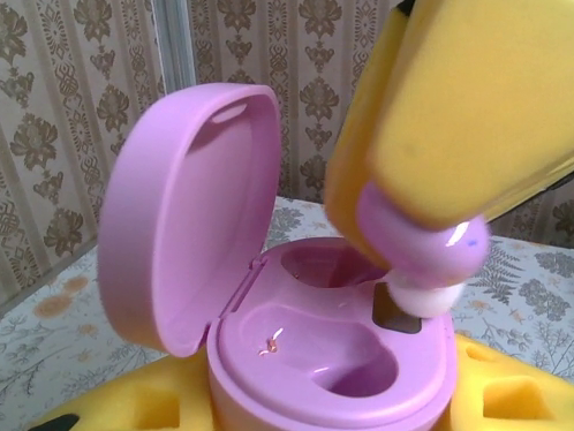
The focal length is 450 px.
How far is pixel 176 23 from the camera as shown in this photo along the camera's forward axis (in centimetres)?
74.2

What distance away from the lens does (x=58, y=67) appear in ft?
1.954

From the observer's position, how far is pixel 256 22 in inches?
27.80

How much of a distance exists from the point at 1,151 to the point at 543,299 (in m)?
0.680

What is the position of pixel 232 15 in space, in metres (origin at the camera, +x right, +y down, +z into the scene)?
(-0.088, -0.322, 0.716)

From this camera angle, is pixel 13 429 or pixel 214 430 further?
pixel 13 429

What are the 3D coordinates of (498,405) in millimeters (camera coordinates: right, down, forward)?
(37, 33, 77)

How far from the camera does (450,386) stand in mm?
72

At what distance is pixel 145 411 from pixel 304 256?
0.144 ft

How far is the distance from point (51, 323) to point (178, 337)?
532 mm

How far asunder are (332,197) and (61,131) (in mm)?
635

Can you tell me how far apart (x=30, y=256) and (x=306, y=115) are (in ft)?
1.482

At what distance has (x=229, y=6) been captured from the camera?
710mm

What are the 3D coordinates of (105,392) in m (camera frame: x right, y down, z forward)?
(-0.030, 0.029, 0.078)

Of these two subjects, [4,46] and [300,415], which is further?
[4,46]

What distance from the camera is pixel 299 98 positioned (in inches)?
29.24

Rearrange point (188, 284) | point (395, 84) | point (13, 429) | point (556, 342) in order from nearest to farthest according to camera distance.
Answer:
point (395, 84) < point (188, 284) < point (13, 429) < point (556, 342)

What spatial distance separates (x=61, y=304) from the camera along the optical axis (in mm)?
562

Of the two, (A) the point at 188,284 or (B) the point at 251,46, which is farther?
(B) the point at 251,46

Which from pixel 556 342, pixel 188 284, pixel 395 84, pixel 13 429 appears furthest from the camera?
pixel 556 342

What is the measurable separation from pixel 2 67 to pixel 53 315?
0.292 meters

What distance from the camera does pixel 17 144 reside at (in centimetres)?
56.9

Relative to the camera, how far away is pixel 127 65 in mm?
706
